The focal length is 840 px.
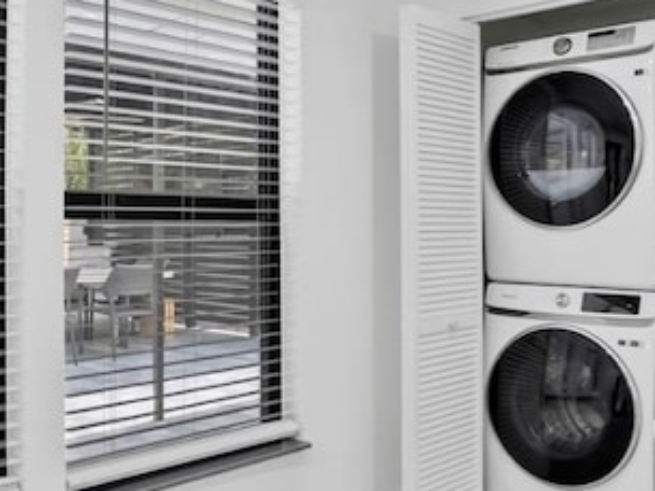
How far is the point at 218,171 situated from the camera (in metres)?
2.75

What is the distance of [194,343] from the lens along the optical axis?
2657 millimetres

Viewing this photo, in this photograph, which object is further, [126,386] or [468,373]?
[468,373]

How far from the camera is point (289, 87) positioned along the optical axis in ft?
9.57

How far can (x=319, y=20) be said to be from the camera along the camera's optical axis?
2.99m

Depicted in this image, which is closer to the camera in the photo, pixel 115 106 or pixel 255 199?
pixel 115 106

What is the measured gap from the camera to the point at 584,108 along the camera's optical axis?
313 cm

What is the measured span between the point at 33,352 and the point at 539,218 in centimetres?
195

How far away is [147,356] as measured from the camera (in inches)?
101

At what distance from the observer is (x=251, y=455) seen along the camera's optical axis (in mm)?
2745

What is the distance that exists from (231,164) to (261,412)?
2.83 ft

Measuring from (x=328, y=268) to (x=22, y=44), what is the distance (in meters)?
1.33

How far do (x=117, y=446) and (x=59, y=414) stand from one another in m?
0.32

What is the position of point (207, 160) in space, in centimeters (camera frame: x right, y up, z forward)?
(-39, 27, 270)

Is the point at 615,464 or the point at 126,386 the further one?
the point at 615,464

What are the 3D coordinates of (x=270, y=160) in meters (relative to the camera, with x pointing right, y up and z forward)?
(-0.20, 0.30, 2.93)

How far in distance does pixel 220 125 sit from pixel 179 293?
1.86 feet

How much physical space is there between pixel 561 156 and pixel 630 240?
1.34ft

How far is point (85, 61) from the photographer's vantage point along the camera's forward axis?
2336 millimetres

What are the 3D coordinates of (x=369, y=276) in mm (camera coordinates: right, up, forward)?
(157, -119, 3204)

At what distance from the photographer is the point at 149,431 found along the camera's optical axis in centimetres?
254
